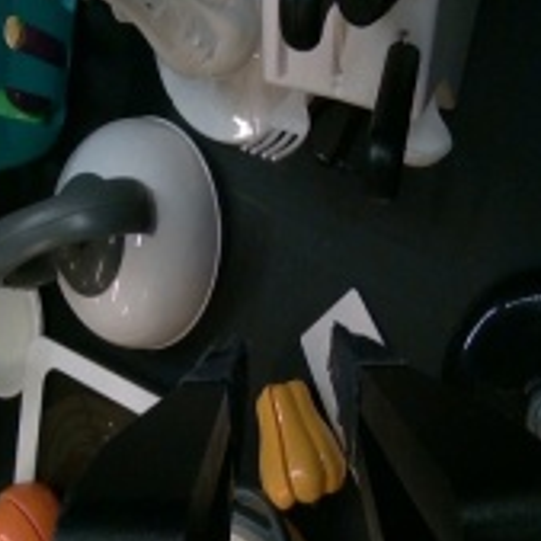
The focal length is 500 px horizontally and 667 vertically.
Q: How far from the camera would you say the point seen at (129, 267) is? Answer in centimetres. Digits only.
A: 29.2
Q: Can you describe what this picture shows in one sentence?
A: A robot gripper's dark jaws are on either side of a yellow, ridged, vegetable-like object on a dark surface, surrounded by kitchen items such as a white rounded object with a grey handle, a white block holding black-handled tools, and a fork.
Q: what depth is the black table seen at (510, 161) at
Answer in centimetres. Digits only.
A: 26.7
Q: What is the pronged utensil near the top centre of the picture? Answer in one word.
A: Fork
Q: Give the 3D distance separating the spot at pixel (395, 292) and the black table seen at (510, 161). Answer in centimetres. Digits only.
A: 8.0
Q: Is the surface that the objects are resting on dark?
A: Yes, the surface is dark.
